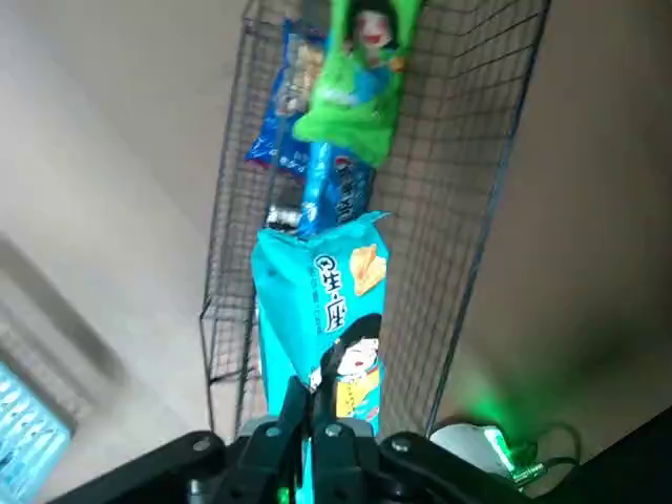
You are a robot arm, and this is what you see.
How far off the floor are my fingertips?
roughly 47.5 centimeters

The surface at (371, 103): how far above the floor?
roughly 38.8 centimeters

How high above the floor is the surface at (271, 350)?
roughly 46.4 centimeters

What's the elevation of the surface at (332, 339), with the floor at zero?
roughly 47.5 centimeters

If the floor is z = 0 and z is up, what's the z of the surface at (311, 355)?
roughly 48.2 centimeters

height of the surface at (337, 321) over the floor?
roughly 47.3 centimeters

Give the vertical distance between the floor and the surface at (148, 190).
roughly 0.0 centimeters

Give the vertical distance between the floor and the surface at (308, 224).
roughly 20.2 centimeters

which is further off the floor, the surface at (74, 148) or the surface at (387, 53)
the surface at (387, 53)

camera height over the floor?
roughly 61.4 centimeters

